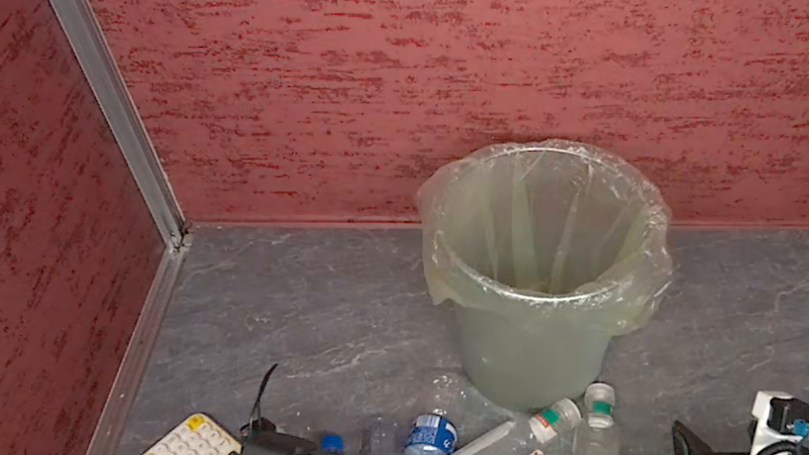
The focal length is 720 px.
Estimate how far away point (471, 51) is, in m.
0.998
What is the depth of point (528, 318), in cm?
79.6
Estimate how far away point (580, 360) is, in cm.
94.7
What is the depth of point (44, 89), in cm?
91.9
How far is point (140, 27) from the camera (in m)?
0.988
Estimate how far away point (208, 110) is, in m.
1.097
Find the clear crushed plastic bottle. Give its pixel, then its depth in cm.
(381, 448), 94.5 cm
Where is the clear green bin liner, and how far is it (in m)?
(583, 228), 0.973 m
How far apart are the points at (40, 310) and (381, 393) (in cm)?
45.1
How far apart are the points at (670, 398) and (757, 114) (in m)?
0.448
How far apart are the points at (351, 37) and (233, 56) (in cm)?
17.9
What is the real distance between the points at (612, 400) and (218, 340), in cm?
59.9
